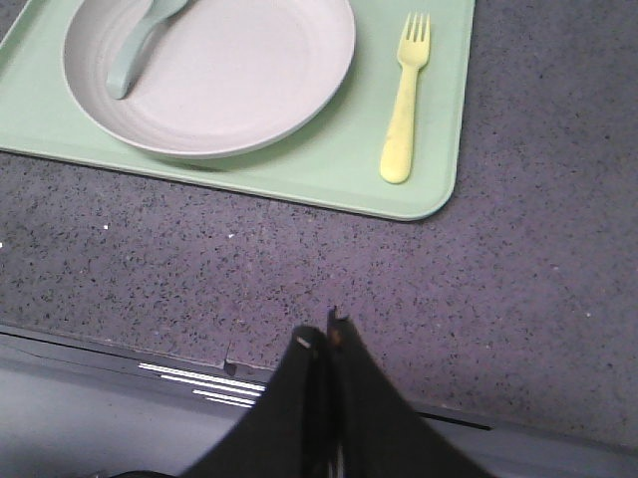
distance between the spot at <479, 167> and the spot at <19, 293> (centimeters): 33
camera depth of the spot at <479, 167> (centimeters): 36
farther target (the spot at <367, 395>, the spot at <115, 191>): spot at <115, 191>
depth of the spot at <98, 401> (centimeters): 114
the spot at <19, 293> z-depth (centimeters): 33
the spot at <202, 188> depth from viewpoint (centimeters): 36
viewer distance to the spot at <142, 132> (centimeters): 37
